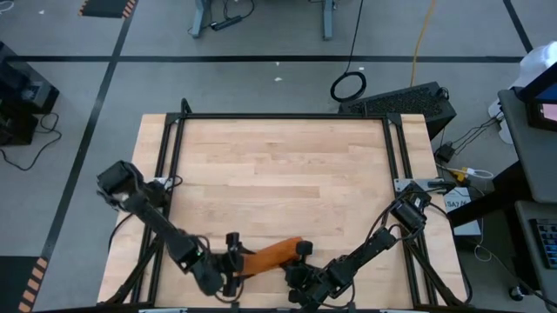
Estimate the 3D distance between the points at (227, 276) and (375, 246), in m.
0.425
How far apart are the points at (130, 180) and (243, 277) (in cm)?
42.3
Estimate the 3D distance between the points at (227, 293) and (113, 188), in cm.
41.2
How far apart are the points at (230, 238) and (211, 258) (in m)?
0.086
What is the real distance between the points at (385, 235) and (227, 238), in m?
0.456
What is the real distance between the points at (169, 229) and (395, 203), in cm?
57.1
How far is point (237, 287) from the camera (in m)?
0.785
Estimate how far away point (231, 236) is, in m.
0.833
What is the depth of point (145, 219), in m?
0.662
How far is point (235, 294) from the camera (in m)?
0.776
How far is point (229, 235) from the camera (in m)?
0.849
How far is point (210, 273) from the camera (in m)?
0.684
